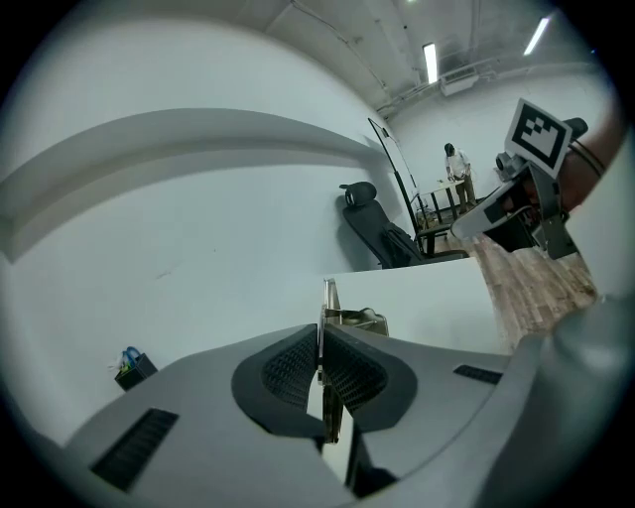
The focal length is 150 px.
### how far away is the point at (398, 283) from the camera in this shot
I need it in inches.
Around 15.1 in.

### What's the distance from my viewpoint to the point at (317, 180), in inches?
Around 34.6 in.

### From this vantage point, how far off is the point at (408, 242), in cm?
Around 93.6 cm.

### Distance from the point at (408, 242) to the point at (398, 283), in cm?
Around 69.3 cm.

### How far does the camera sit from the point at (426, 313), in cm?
Around 24.4 cm.

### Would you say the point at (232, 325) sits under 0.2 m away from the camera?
No.

